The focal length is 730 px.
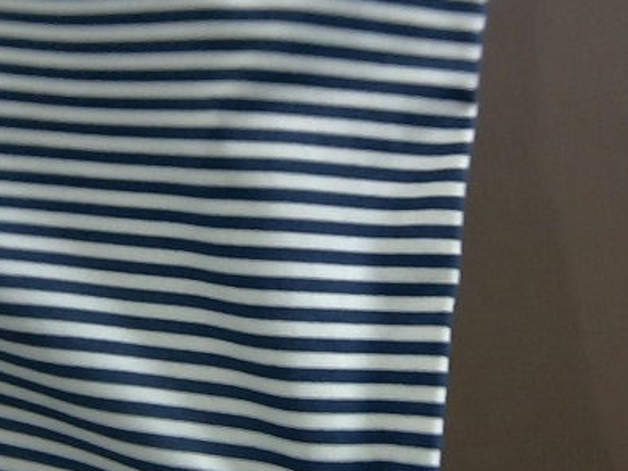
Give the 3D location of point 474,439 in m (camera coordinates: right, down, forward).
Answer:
(0.041, 0.052, 0.185)

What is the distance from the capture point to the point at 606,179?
17.9 centimetres

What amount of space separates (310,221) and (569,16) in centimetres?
7.9

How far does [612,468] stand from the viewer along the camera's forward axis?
18.3 centimetres

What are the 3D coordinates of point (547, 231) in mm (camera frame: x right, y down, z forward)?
(57, -1, 181)

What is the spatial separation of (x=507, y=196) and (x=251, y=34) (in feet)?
0.245

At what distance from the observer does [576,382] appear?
0.598 ft

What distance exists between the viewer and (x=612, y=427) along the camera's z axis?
7.18 inches

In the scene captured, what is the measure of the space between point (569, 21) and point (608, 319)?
0.073 m

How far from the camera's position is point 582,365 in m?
0.182

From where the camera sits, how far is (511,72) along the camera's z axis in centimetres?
17.9

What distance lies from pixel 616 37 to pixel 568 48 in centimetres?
1.1

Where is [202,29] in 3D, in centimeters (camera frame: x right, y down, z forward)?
(-2.8, -5.1, 18.6)

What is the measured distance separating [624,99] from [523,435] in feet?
0.282

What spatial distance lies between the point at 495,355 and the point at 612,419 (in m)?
0.033

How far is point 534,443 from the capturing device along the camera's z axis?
0.603ft

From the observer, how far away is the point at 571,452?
18.3 cm

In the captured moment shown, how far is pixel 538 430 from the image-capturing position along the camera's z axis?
7.23 inches
